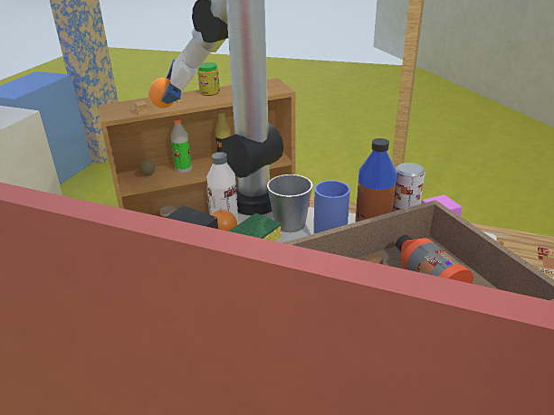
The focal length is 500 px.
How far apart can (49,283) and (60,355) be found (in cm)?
8.9

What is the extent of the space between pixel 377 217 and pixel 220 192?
308 millimetres

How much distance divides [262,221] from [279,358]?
0.69m

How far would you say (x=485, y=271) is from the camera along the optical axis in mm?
883

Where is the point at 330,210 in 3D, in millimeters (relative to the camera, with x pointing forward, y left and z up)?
(936, -99, -5)

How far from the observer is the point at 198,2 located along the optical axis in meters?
1.03

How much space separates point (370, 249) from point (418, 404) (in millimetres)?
667

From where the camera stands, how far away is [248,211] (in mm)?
1069

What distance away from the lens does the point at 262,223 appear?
991mm

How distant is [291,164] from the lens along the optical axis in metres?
2.06

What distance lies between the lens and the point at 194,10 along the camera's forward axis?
41.29 inches

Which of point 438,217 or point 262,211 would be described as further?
point 262,211

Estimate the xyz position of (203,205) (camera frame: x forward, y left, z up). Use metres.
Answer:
(2.238, 0.332, 0.008)

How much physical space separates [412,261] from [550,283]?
19.8 centimetres

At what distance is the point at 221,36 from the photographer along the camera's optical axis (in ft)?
3.42

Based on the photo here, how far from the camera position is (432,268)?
0.83 meters

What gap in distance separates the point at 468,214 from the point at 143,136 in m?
1.79

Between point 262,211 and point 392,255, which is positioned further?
point 262,211

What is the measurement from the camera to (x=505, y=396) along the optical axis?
10.36 inches

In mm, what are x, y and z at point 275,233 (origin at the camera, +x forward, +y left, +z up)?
(987, 3, -52)
